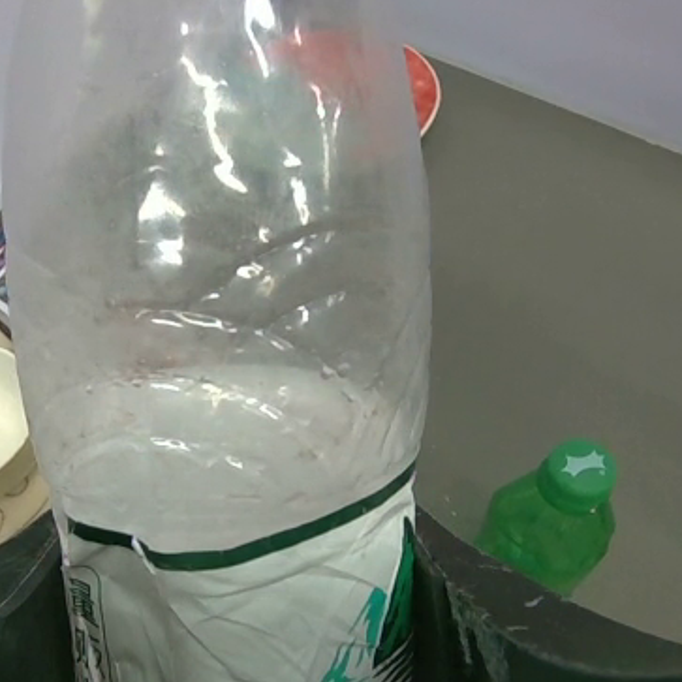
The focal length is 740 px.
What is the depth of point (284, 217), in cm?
7.6
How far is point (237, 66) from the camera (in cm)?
7.5
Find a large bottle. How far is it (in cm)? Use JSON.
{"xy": [215, 183], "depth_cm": 7.5}
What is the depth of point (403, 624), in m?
0.10
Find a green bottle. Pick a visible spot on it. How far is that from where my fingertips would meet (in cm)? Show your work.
Where the fingertips would meet: pixel (239, 496), depth ≈ 14.9 cm
Green bottle: pixel (549, 523), depth ≈ 34.6 cm
Forward = object depth - fingertip depth = 34.6 - 14.9 = 19.7 cm
Right of the fingertips ≈ 14.8 cm
Down from the fingertips ≈ 3.8 cm
Distance = sqrt(forward^2 + right^2 + down^2) = sqrt(19.7^2 + 14.8^2 + 3.8^2) = 24.9 cm
